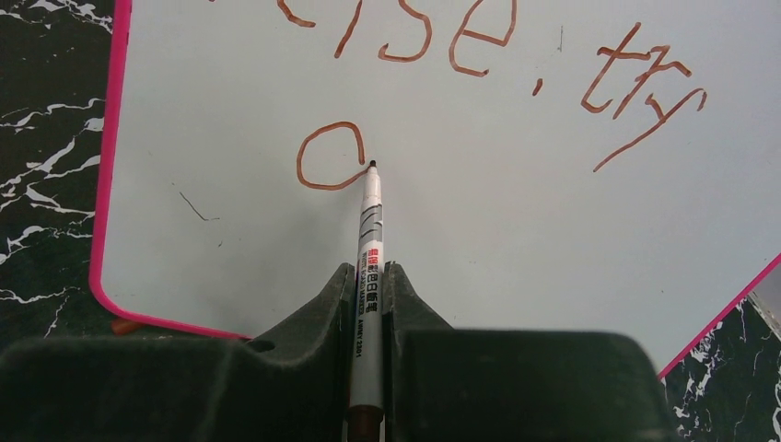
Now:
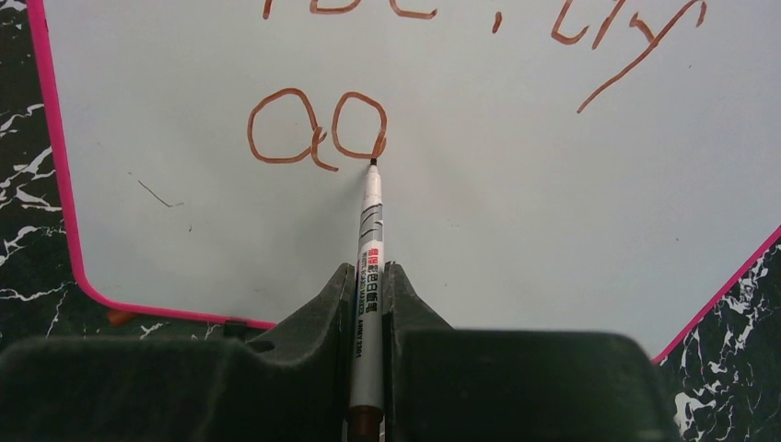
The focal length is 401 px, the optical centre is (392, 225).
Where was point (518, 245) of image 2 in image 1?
[526, 285]
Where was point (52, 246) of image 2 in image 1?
[58, 248]
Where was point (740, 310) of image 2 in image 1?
[700, 359]
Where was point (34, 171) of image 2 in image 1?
[47, 170]
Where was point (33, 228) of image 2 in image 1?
[40, 228]
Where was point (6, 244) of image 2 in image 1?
[10, 242]
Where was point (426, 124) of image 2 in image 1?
[462, 168]
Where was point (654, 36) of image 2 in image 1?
[663, 114]
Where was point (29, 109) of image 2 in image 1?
[50, 107]
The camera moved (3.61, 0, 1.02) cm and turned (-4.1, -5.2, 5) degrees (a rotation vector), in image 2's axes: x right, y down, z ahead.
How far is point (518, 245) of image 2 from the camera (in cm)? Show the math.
Match in image 1: (526, 285)
Lens distortion: small
Without the rotation = (526, 285) rotated by (4.1, 5.2, -5) degrees = (570, 244)
Shift in x = 570 - 518 = 52 px
Pixels from centre = 570 - 392 = 178 px
Depth = (focal length * move right - pixels from centre * move ahead) / shift = (401 * 3.61 - 178 * 1.02) / 52 = (1447.61 - 181.56) / 52 = 1266.05 / 52 = 24.3 cm
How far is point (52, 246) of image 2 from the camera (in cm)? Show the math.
Match in image 1: (58, 248)
Lens distortion: small
Without the rotation = (58, 248) rotated by (4.1, 5.2, -5) degrees = (118, 244)
Shift in x = 118 - 52 = 66 px
Pixels from centre = 118 - 392 = -274 px
Depth = (focal length * move right - pixels from centre * move ahead) / shift = (401 * 3.61 - (-274) * 1.02) / 66 = (1447.61 - (-279.48)) / 66 = 1727.09 / 66 = 26.2 cm
